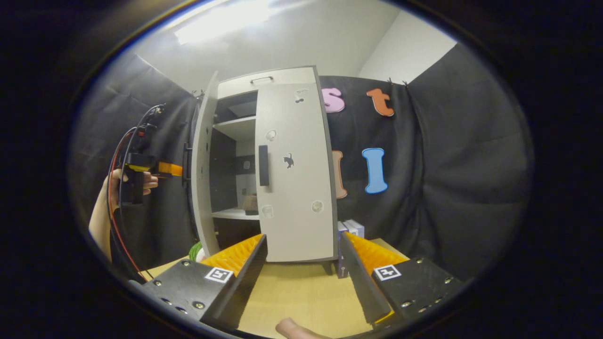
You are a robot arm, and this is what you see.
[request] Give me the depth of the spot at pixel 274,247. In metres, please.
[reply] Looks like 0.50 m.
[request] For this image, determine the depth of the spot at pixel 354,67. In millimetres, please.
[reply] I'd estimate 1648 mm.
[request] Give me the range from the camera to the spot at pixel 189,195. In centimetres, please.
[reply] That's 84 cm.
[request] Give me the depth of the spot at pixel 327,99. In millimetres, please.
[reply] I'd estimate 917 mm.
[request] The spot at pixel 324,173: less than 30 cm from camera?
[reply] nope
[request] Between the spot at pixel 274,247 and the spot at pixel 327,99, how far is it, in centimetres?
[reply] Close to 103 cm.
